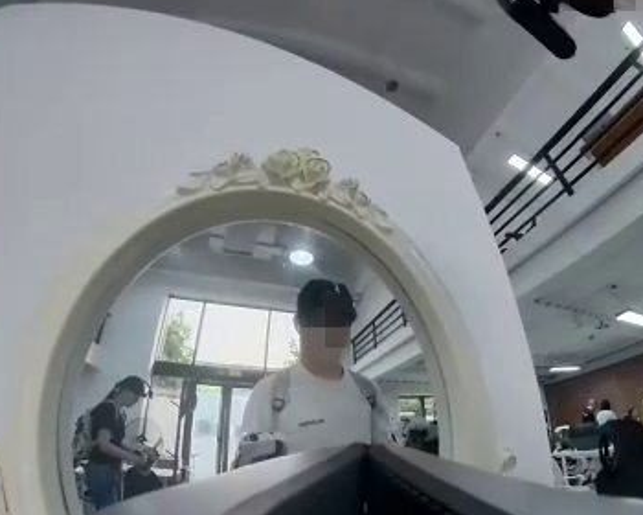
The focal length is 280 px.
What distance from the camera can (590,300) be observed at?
2575 mm

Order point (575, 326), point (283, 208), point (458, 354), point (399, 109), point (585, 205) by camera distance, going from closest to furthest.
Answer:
point (458, 354)
point (283, 208)
point (399, 109)
point (585, 205)
point (575, 326)

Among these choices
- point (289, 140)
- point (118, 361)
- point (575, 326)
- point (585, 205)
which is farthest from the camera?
point (575, 326)

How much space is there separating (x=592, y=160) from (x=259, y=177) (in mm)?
3154

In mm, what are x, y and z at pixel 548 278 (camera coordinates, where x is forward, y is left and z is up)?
(2003, -2013, -111)

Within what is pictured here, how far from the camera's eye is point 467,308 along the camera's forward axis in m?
0.423

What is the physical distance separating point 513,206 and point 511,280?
1.070 m

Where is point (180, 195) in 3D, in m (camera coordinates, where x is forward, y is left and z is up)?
(0.343, 0.177, 0.081)

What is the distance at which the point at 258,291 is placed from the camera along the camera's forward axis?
36.9 centimetres

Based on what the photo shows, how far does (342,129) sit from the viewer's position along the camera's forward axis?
623 mm

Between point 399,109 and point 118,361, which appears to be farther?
point 399,109

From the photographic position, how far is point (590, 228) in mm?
1667

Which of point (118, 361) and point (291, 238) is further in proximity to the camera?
point (291, 238)

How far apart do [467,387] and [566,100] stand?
5009 mm

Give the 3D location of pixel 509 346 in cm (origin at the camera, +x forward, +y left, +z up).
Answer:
(40.7, -33.5, -15.0)

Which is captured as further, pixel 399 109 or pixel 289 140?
pixel 399 109

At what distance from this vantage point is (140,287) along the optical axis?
0.323 m

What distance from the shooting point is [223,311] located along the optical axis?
0.340 m

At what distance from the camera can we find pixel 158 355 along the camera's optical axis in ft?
0.940

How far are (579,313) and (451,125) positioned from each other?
3444 mm

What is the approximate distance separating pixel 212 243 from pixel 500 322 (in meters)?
0.499

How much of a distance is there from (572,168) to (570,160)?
0.447ft

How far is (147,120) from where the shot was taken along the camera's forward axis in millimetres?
468
